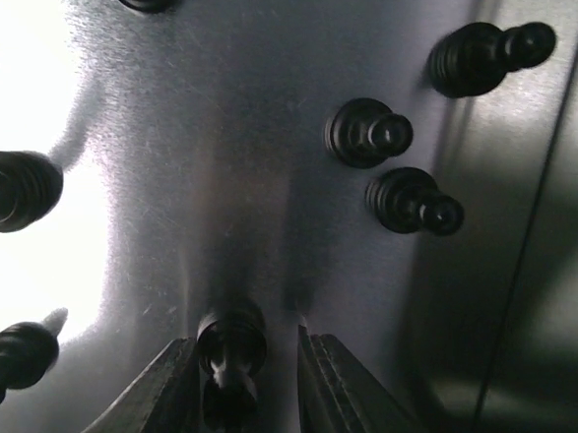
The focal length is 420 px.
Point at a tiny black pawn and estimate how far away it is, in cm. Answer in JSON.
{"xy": [482, 51], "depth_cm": 8.6}
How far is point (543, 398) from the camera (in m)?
0.12
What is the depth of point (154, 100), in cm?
9.8
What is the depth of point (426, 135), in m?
0.10
